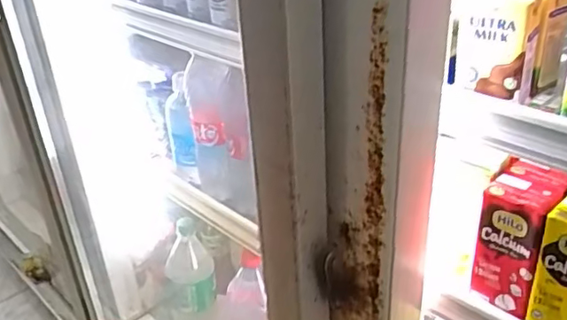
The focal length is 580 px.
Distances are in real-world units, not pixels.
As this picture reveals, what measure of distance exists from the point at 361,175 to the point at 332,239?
0.253 ft

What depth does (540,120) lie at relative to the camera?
1.311ft

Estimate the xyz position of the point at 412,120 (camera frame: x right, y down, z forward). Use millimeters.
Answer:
(109, -34, 490)

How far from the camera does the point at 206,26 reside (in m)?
0.652

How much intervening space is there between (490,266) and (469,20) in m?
0.201

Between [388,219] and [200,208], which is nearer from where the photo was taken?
[388,219]

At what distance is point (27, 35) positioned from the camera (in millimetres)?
769

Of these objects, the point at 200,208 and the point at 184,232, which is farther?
the point at 184,232

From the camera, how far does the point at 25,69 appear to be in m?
0.789

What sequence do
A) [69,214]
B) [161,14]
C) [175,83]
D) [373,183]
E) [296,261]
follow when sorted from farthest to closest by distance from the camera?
[69,214]
[175,83]
[161,14]
[296,261]
[373,183]

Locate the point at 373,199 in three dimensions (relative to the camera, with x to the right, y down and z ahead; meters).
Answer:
(0.067, 0.029, 0.433)

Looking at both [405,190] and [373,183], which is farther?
[405,190]

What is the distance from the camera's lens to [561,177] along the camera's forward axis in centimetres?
46.0

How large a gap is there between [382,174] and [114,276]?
0.765m

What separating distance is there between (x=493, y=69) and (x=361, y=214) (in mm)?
145

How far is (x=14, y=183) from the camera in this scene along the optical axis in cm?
144.8

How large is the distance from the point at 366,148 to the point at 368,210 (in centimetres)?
5.2

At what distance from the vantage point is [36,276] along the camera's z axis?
1.161 m

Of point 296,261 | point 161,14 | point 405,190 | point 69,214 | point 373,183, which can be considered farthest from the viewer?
point 69,214

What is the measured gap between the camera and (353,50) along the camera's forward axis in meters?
0.411

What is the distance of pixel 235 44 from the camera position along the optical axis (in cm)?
60.9

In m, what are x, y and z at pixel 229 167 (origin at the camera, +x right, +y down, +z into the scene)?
(-0.075, 0.010, 0.791)

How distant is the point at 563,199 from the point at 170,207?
70.1cm
